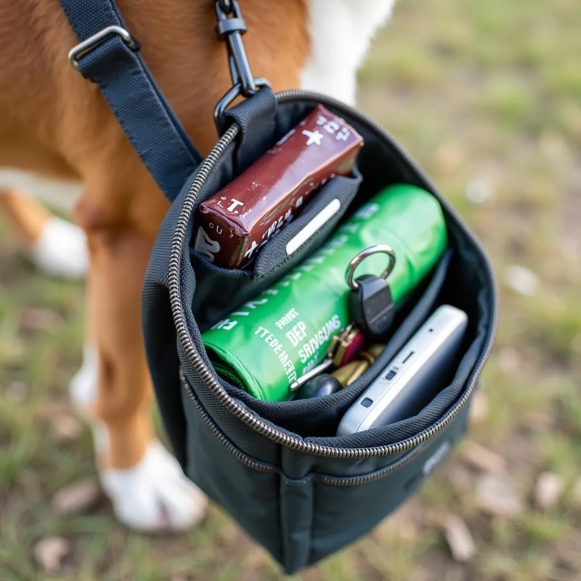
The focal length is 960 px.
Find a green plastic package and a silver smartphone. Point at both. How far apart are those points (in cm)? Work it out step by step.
Green plastic package: at (324, 294), depth ~ 43.1 cm
Silver smartphone: at (410, 374), depth ~ 42.8 cm
Offset in the image plane ~ 5.2 cm
Depth offset = 43.1 - 42.8 = 0.3 cm
Straight-line distance = sqrt(offset in the image plane**2 + depth offset**2) = sqrt(5.2**2 + 0.3**2) = 5.2 cm
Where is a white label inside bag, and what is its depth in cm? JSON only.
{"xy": [313, 226], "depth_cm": 42.3}
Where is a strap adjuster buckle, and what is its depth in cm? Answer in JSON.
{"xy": [99, 40], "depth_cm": 39.5}
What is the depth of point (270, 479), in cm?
41.6
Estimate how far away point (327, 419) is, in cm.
41.3
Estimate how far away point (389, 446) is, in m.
0.398
